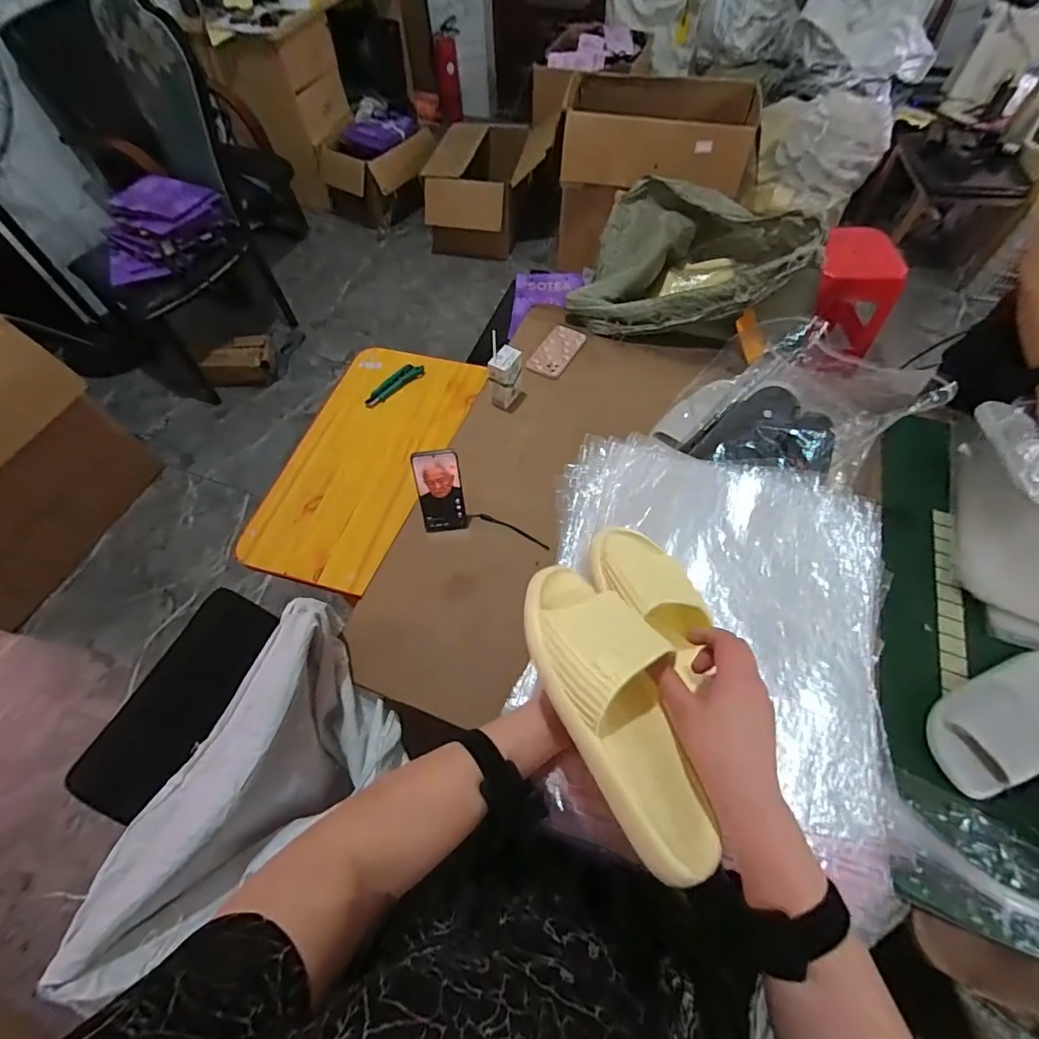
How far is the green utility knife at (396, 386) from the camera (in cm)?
108.4
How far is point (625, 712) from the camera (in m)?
0.360
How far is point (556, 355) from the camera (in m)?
1.111
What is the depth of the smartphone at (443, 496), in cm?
83.2
